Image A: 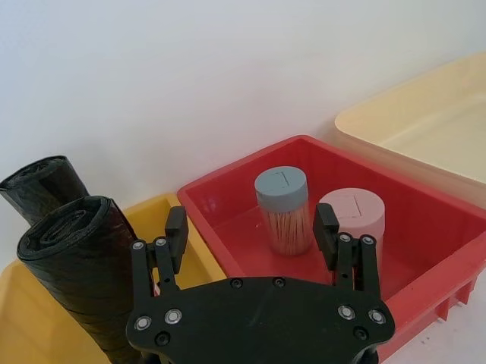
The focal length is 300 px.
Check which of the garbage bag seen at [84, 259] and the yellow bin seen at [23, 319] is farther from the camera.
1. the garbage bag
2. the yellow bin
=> 2.
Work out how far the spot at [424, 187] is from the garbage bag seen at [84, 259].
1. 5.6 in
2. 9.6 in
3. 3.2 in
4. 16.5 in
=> 2.
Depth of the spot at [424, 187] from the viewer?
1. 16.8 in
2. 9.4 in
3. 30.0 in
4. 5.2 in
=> 2.
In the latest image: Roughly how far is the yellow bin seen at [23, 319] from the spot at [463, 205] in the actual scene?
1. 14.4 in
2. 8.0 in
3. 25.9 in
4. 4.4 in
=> 1.
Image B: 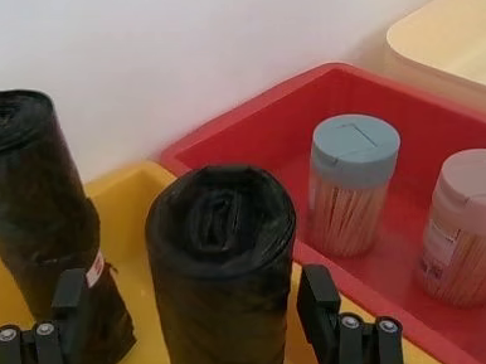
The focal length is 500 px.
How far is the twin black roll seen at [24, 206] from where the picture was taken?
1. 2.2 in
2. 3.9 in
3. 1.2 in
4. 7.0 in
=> 4.
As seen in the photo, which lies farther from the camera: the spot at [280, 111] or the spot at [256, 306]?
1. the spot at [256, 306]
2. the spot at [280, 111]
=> 2.
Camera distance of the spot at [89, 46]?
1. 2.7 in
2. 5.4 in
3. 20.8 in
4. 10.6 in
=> 4.
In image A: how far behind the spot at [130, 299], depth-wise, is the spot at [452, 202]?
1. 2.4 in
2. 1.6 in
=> 2.
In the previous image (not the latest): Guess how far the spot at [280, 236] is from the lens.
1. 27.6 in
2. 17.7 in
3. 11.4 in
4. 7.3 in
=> 3.
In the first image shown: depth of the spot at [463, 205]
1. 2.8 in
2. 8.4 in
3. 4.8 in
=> 2.
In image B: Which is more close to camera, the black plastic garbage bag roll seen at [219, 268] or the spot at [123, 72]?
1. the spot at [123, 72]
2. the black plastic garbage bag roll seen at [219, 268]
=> 2.
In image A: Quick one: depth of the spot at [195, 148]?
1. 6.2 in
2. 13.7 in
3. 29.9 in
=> 2.
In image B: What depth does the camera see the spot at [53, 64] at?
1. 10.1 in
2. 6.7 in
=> 1.
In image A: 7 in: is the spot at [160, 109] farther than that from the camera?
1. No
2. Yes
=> 2.
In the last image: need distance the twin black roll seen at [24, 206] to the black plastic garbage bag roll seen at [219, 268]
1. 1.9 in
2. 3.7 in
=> 2.
